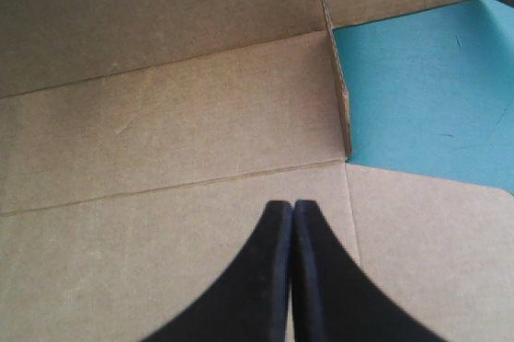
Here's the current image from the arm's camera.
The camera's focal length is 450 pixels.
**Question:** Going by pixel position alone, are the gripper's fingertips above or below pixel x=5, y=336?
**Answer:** above

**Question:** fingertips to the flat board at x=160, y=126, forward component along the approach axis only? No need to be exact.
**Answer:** about 21 cm

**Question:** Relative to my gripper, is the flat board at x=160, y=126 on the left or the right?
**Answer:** left

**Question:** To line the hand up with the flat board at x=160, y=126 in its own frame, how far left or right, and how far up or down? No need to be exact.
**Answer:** 10 cm left, then 5 cm down

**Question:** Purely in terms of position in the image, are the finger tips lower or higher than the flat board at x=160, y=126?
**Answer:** lower

